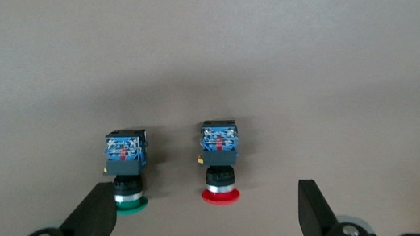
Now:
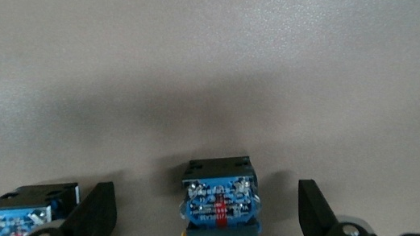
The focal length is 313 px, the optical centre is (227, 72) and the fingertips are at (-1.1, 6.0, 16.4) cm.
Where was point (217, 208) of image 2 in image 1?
[217, 141]
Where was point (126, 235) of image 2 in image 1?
[169, 157]
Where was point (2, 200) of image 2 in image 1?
[113, 134]
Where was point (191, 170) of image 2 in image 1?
[205, 124]
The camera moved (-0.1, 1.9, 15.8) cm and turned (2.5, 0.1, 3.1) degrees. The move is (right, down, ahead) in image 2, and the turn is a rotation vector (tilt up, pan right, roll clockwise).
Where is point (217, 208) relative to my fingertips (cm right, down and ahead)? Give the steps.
Same point in image 1: (217, 141)
Lens distortion: small
Without the rotation = (217, 141) rotated by (-2.5, -0.1, -3.1) degrees = (221, 156)
Shift in y = 156 − 208 = -52 px
Pixels from centre = 156 − 72 = 84 px
Depth = (focal length × move down − pixels from centre × move ahead) ÷ shift = (313 × 1.9 − 84 × 15.8) ÷ (-52) = (594.7 − 1327.2) ÷ (-52) = -732.5 ÷ (-52) = 14.1 cm
Right of the camera = (x − centre x) × depth ÷ focal length = (217 − 227) × 14.1 ÷ 313 = -0.5 cm
Down from the camera = (y − centre y) × depth ÷ focal length = (208 − 72) × 14.1 ÷ 313 = 6.1 cm
From the fingertips = (right, down, depth) − fingertips = (-0.5, 6.1, 14.1) − (-1.1, 6.0, 16.4) = (0.6, 0.1, -2.3) cm
Would the fingertips close on that exact spot? yes
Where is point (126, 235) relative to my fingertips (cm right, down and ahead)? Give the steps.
Same point in image 1: (169, 157)
Lens distortion: small
Without the rotation = (169, 157) rotated by (-2.5, -0.1, -3.1) degrees = (173, 175)
Shift in y = 175 − 235 = -60 px
Pixels from centre = 175 − 72 = 103 px
Depth = (focal length × move down − pixels from centre × move ahead) ÷ shift = (313 × 1.9 − 103 × 15.8) ÷ (-60) = (594.7 − 1627.4) ÷ (-60) = -1032.7 ÷ (-60) = 17.2 cm
Right of the camera = (x − centre x) × depth ÷ focal length = (126 − 227) × 17.2 ÷ 313 = -5.6 cm
Down from the camera = (y − centre y) × depth ÷ focal length = (235 − 72) × 17.2 ÷ 313 = 9.0 cm
From the fingertips = (right, down, depth) − fingertips = (-5.6, 9.0, 17.2) − (-1.1, 6.0, 16.4) = (-4.5, 3.0, 0.8) cm
Would the fingertips close on that exact spot? no
